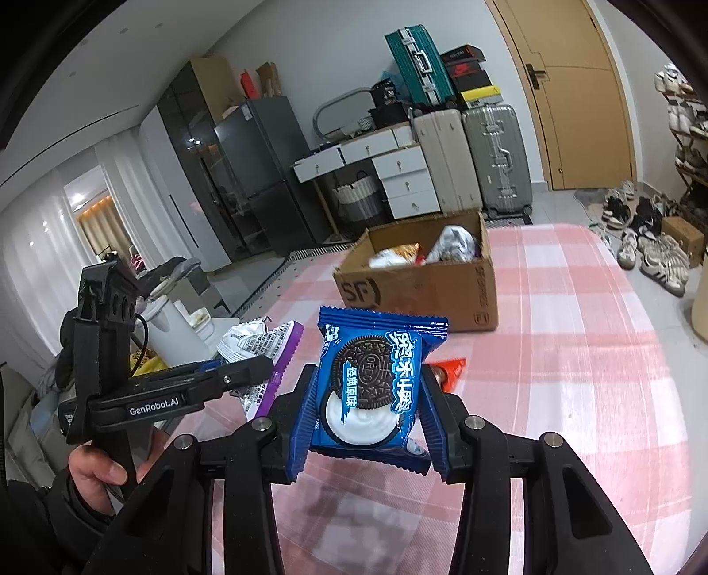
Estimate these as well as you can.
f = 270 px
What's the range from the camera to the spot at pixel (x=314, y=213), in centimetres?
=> 251.7 centimetres.
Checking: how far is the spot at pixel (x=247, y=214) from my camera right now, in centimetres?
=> 278.6 centimetres.
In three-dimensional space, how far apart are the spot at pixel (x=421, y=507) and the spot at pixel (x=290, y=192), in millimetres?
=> 2563 millimetres.
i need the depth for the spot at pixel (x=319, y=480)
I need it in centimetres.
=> 26.1 centimetres.
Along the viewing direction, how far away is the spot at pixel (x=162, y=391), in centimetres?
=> 11.6 centimetres.
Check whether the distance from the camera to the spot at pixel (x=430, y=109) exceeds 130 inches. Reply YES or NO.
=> NO.
